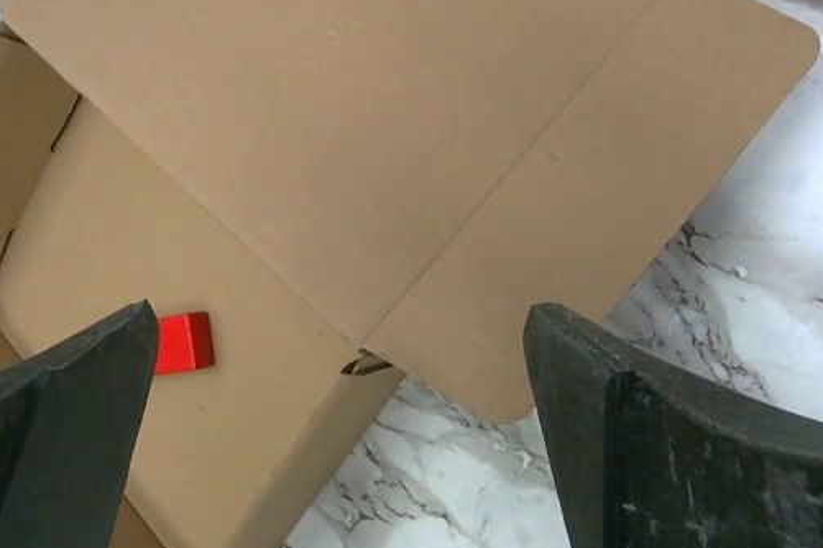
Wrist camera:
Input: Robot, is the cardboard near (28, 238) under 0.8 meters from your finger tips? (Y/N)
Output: Y.
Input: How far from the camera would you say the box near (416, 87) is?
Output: 0.241 meters.
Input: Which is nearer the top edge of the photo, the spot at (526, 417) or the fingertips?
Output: The fingertips.
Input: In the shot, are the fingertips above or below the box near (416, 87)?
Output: Below.
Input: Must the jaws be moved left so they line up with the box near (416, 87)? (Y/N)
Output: N.
